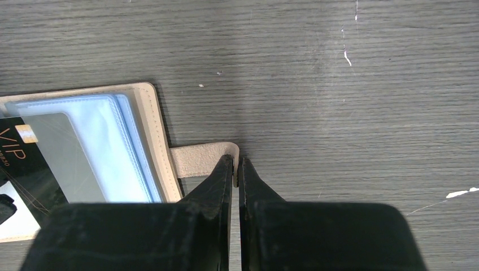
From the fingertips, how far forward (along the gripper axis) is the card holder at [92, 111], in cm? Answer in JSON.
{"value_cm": 1.0}
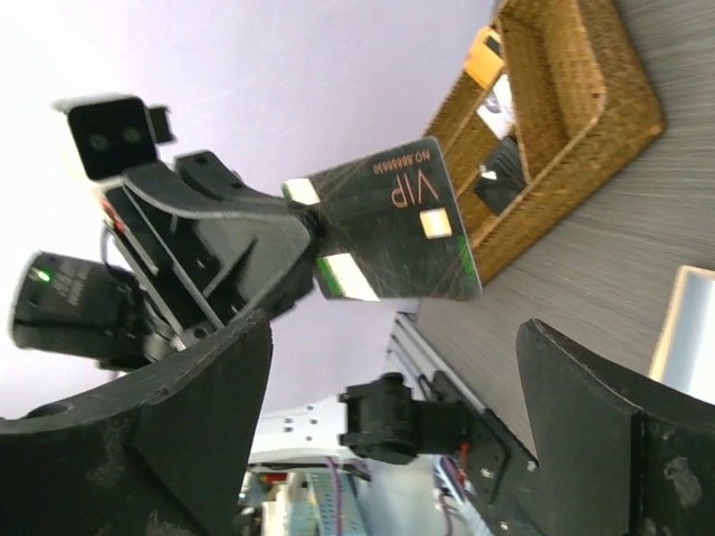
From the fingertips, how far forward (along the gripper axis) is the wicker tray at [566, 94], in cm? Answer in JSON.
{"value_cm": 37.8}
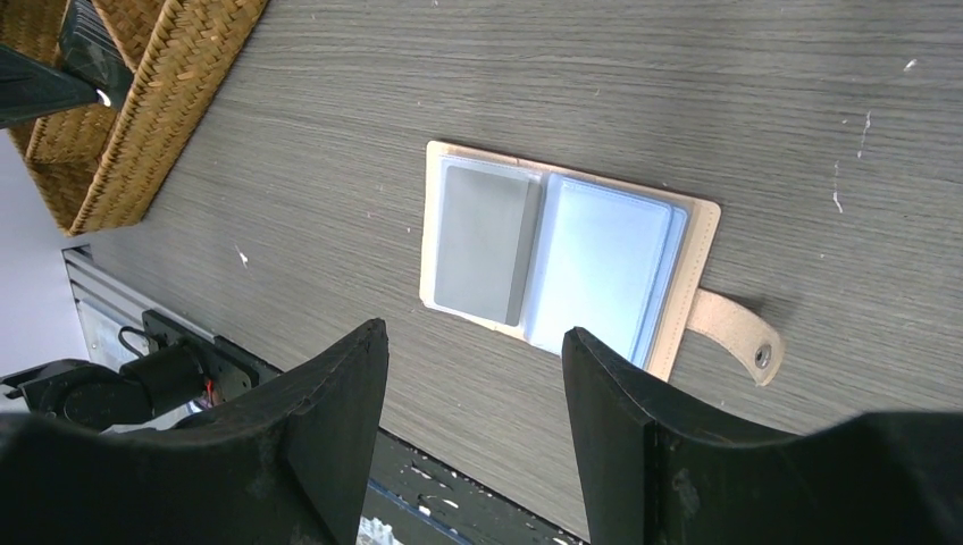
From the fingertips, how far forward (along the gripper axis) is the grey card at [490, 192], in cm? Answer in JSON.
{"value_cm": 11.9}
